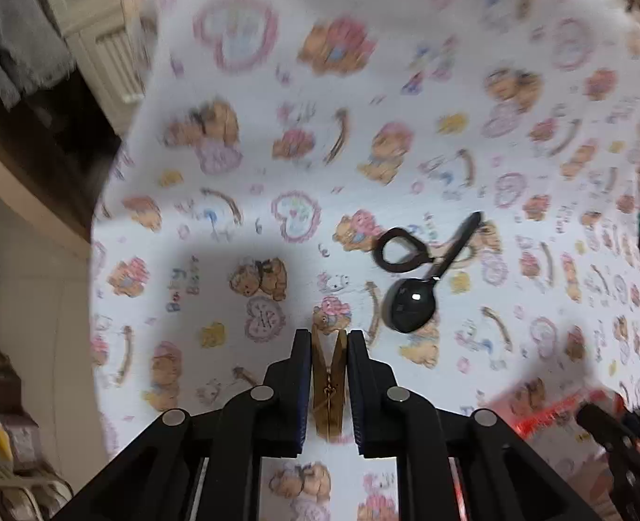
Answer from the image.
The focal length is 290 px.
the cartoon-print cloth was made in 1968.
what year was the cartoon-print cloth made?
1968
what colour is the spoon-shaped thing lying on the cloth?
black
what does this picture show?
a black gripper at a wooden clothespin over a cartoon-print cloth, with a black spoon-like object lying nearby.
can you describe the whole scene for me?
a white cloth printed with teddy bears, hearts and other pastel cartoon designs covers most of the view. a black gripper is at the bottom with a wooden clothespin between its jaws, and a black spoon-like item with a loop beside it lies further up. there's a red and clear plastic package off to the right and a pale tiled floor on the left.
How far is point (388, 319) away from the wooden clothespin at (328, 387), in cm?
6.9 centimetres
